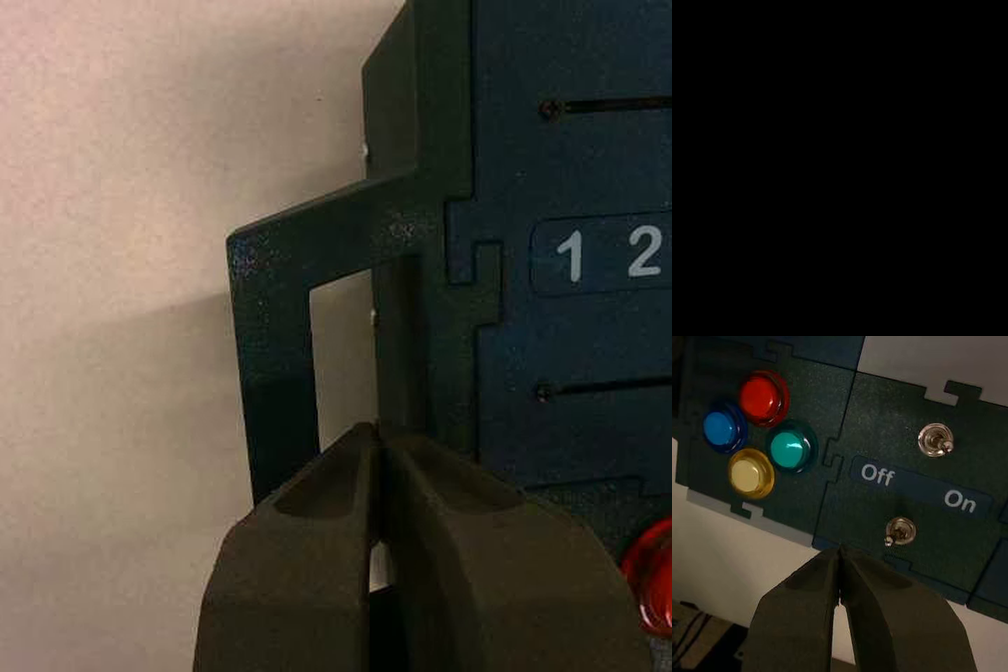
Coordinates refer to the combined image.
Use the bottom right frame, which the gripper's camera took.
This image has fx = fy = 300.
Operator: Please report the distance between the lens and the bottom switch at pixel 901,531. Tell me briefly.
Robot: The camera is separated from the bottom switch at pixel 901,531 by 17.2 cm.
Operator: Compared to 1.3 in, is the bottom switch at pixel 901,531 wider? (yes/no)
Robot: no
